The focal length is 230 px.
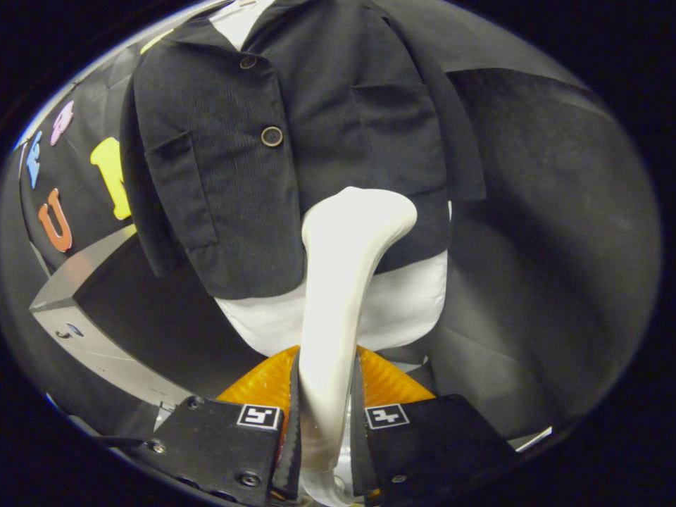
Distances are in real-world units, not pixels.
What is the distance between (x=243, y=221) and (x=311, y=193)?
82 mm

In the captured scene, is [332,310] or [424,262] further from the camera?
[424,262]

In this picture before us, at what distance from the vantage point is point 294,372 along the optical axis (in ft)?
0.331

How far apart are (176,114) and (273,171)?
0.160 m

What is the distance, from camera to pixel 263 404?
7.3 cm

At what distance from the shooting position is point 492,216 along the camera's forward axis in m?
0.394

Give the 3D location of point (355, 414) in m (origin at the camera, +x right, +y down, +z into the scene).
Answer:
(0.007, 0.070, 0.065)

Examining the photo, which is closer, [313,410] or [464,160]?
[313,410]

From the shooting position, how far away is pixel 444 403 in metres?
0.061

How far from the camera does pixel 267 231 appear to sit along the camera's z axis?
236 mm

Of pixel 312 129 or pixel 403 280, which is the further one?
pixel 403 280

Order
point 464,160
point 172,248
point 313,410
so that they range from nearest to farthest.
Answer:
point 313,410, point 464,160, point 172,248

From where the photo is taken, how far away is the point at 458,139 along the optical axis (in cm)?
21.2

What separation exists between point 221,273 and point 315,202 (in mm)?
156

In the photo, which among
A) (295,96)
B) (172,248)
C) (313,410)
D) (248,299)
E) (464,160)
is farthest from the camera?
(172,248)

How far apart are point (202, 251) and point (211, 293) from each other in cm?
7.6

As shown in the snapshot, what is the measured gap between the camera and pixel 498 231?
400 millimetres

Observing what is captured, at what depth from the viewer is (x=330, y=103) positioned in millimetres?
179

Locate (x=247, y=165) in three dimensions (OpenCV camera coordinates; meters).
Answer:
(-0.091, -0.104, 0.203)

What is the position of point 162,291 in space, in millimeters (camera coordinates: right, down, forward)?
(-340, 82, 336)

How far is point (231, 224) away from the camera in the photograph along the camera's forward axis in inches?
9.16

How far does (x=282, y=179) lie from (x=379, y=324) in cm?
26.0

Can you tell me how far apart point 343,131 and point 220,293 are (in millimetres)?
272
